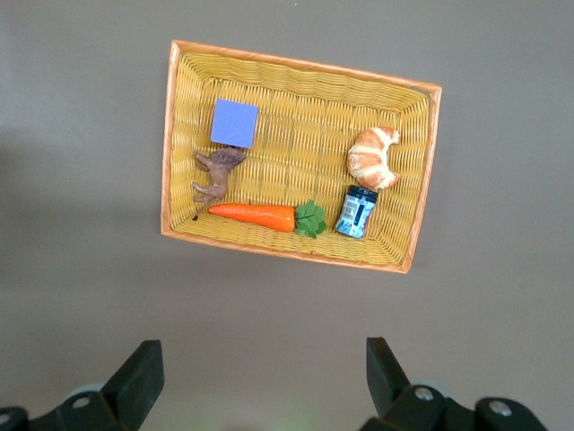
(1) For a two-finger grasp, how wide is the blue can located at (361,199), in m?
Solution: 0.042 meters
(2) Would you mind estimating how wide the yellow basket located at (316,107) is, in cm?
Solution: 39.1 centimeters
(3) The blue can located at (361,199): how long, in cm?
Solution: 7.7 centimeters
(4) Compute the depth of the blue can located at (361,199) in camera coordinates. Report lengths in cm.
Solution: 53.7 centimeters
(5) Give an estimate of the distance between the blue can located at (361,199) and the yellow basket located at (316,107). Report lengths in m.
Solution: 0.165 meters
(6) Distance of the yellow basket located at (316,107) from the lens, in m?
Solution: 0.555 meters
